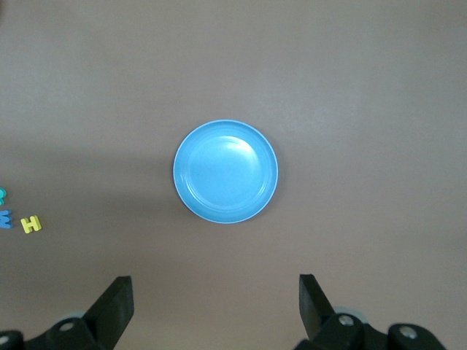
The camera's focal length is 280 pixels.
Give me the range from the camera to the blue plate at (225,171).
Approximately 21.6 inches.
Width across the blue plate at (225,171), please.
Approximately 7.8 inches.
